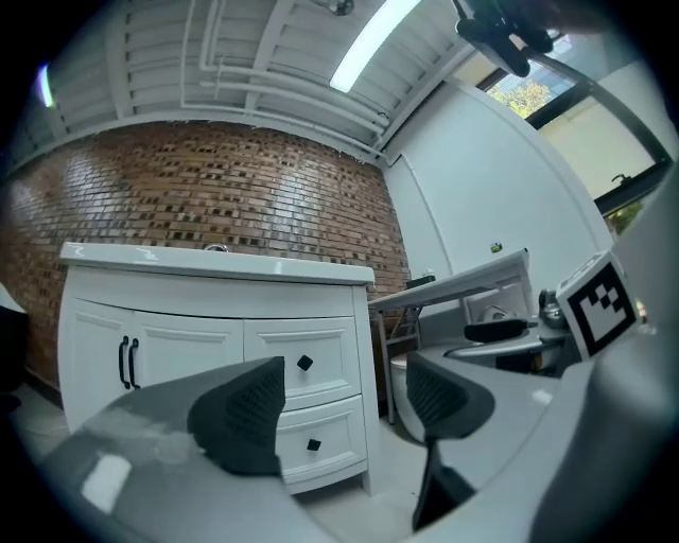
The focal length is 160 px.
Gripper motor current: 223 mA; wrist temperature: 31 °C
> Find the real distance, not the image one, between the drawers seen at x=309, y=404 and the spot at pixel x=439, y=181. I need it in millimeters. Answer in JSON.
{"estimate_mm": 1620}
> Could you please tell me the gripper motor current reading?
The gripper motor current is 223 mA.
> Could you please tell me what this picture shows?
A fisheye view from a gripper shows a white cabinet with doors and drawers standing in front of a brick wall.
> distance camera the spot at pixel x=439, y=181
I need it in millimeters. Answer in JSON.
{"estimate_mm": 1115}
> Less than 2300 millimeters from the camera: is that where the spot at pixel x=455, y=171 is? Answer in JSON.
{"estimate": true}
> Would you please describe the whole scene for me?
A white cabinet with dark handles and knobs stands in a room with a brown brick wall and a white wall. The white ceiling has exposed pipes and a bright strip light, and there is a window at the upper right. The two dark-tipped fingers of a gripper reach in from the bottom of the view.
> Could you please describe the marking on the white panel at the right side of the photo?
It has a black and white square marker pattern.
